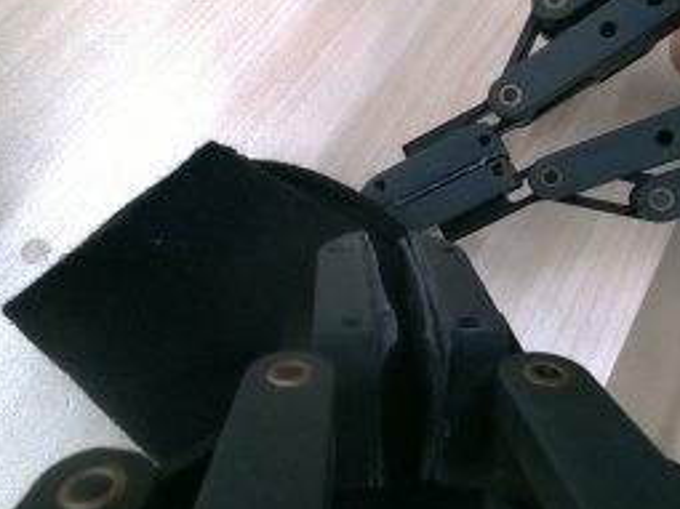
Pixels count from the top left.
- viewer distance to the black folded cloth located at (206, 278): 109 mm
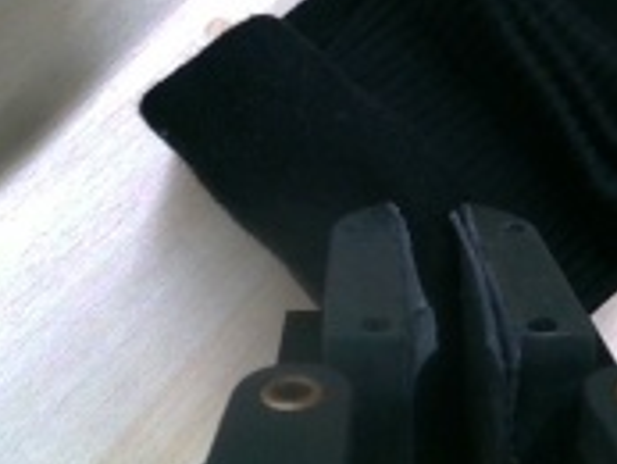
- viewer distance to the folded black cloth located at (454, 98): 149 mm
